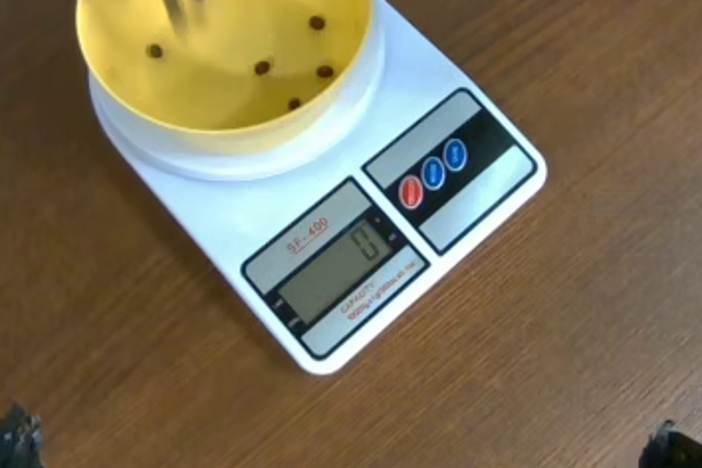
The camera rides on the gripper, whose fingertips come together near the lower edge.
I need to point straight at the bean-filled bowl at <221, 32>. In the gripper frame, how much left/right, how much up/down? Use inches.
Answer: left 2.4in / up 0.9in
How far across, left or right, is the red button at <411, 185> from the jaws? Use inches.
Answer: right 1.2in
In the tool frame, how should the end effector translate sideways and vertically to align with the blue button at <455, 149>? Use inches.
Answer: right 2.0in / down 1.1in
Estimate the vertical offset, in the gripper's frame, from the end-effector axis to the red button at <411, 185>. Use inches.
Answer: down 1.6in
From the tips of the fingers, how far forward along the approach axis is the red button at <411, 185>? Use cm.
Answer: approximately 21.2cm
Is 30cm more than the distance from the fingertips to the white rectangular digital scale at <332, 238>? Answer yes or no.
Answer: yes
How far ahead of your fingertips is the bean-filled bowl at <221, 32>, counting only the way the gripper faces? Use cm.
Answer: approximately 24.4cm
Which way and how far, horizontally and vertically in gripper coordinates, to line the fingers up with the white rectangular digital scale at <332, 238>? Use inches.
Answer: left 0.3in / down 2.3in
